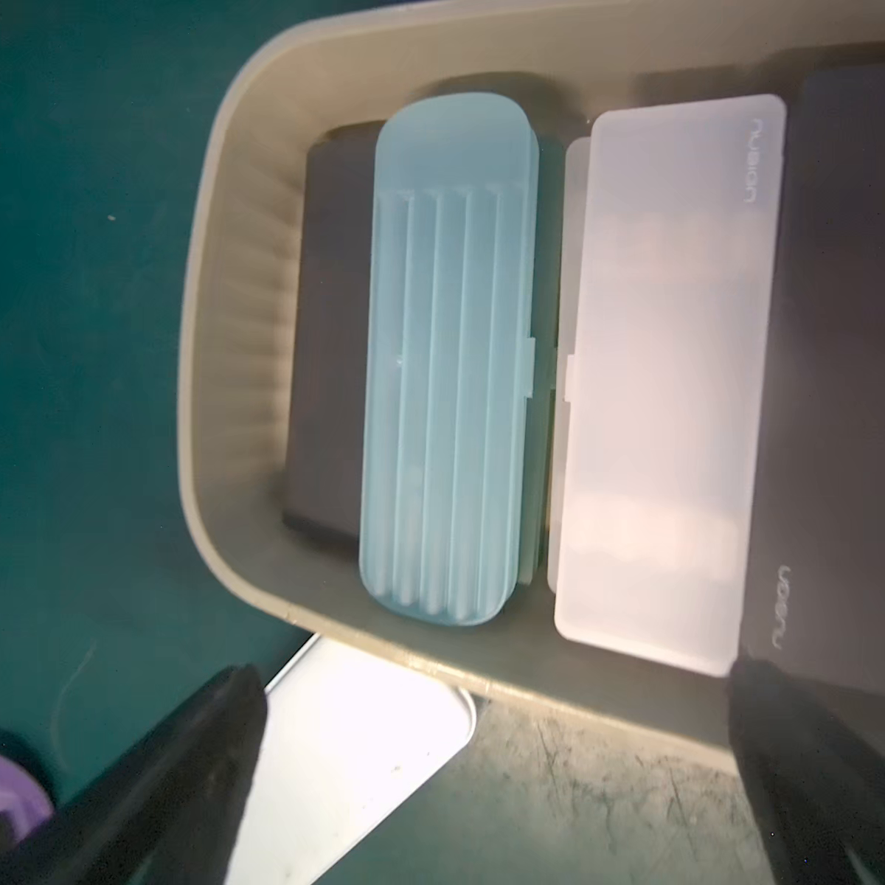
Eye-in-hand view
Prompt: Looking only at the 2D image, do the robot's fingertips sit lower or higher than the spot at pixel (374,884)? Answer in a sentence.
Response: In the 2D image, the robot's fingertips appear higher than the spot at pixel (374,884).

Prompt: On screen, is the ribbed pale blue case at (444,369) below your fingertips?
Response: No.

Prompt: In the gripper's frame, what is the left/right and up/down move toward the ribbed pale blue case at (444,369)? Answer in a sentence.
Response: Lining the jaws up with the ribbed pale blue case at (444,369) requires a translation of 20 millimeters left and 6 millimeters up.

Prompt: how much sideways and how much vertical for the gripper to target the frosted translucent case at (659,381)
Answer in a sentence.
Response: The horizontal and vertical correction to target the frosted translucent case at (659,381) is 73 millimeters right and 9 millimeters up.

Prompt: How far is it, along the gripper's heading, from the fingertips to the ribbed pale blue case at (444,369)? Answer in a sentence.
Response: The approach-axis offset between the TCP and the ribbed pale blue case at (444,369) is 155 millimeters.

